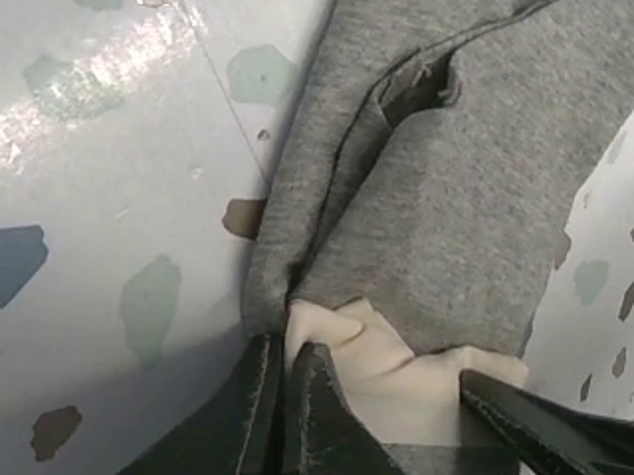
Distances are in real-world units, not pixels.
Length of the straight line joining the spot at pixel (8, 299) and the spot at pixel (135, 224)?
~0.024 m
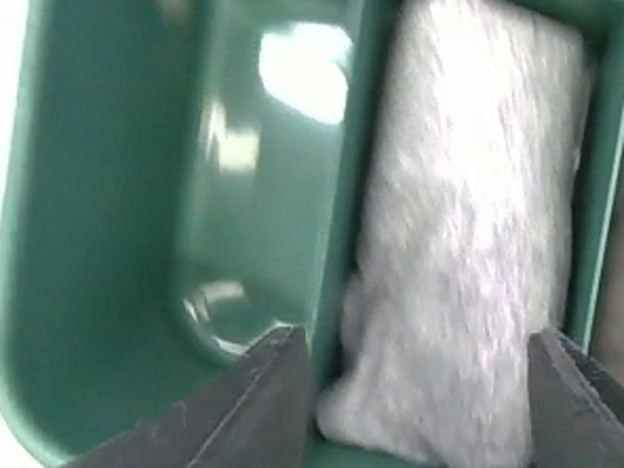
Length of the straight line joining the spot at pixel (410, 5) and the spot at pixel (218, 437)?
~0.125 m
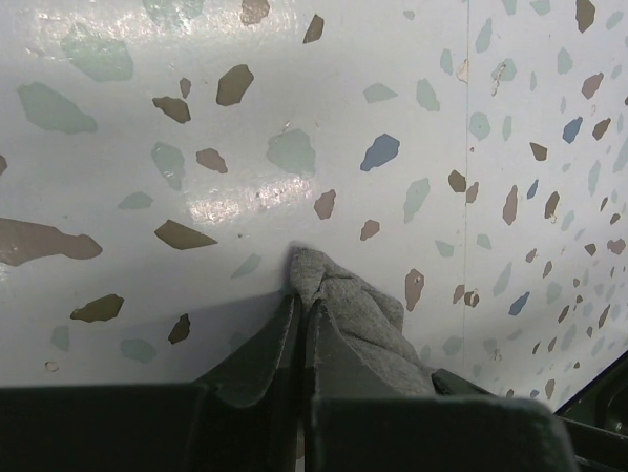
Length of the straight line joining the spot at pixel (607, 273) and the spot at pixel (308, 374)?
~0.303 m
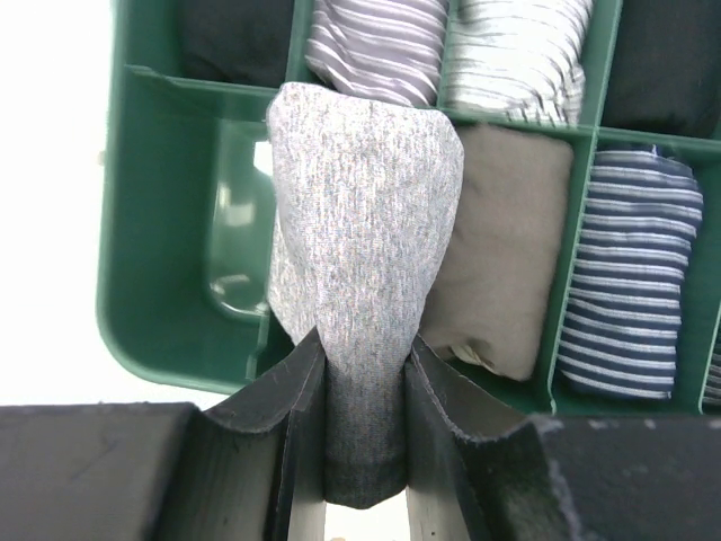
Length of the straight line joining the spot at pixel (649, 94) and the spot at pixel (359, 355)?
~0.156 m
